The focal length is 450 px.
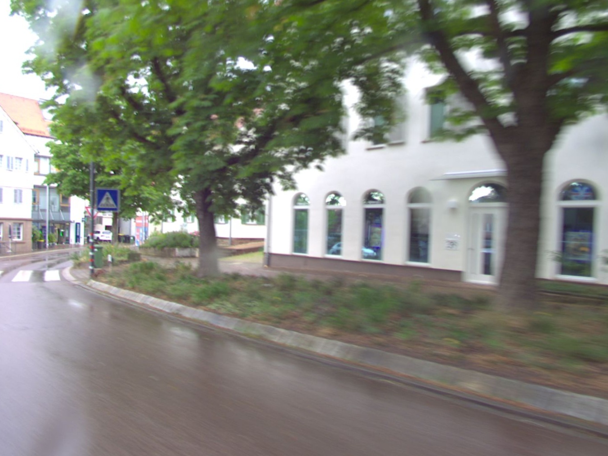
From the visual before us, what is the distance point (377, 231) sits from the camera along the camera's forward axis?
51.5 feet

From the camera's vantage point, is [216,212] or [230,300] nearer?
[230,300]

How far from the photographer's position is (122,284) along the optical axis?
39.8 ft

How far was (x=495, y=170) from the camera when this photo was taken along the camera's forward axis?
13019 millimetres

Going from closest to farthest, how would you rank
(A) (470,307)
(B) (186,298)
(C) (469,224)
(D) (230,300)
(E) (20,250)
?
(A) (470,307)
(D) (230,300)
(B) (186,298)
(C) (469,224)
(E) (20,250)

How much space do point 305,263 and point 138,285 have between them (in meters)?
7.69

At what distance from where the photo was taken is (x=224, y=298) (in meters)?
8.72

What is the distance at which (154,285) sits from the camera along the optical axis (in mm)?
10758

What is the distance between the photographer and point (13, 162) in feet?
111

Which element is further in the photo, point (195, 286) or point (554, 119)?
point (195, 286)

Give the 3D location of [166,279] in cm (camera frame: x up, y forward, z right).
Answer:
(-134, 1157, -365)

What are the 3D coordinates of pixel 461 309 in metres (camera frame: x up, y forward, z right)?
(-1.17, 6.85, 2.30)

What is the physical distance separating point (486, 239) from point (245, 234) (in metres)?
18.2

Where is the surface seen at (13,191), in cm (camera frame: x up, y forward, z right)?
(287, 3419, -2332)

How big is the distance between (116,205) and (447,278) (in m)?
11.1

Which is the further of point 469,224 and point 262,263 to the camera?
point 262,263

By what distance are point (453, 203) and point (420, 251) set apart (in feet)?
5.94

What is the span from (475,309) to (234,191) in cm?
793

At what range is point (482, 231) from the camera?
43.6ft

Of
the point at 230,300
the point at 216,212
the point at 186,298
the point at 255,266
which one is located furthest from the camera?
the point at 255,266

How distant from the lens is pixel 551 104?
6.40 metres

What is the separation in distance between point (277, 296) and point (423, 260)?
761cm

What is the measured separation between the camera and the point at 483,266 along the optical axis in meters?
13.3
